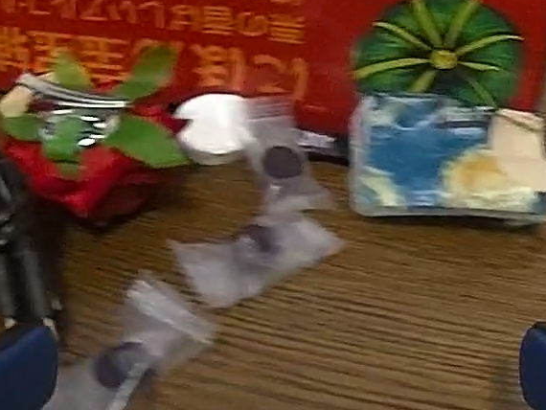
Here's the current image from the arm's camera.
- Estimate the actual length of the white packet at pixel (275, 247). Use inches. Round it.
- 2 inches
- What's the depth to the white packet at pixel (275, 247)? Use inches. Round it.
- 8 inches
